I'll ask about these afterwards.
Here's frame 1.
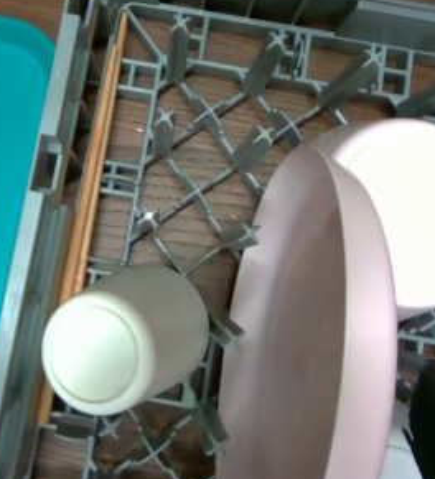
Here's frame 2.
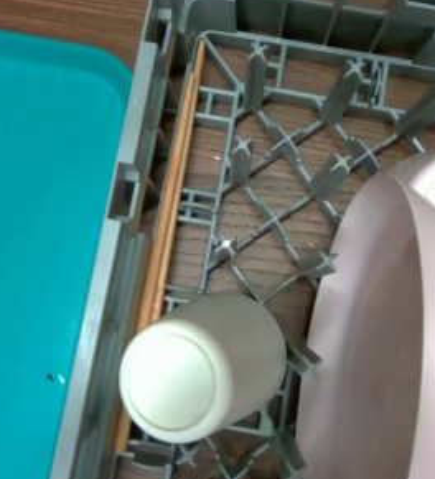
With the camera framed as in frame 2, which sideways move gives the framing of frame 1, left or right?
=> right
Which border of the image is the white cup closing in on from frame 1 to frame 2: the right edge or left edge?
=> right edge
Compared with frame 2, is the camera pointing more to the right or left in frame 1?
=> right
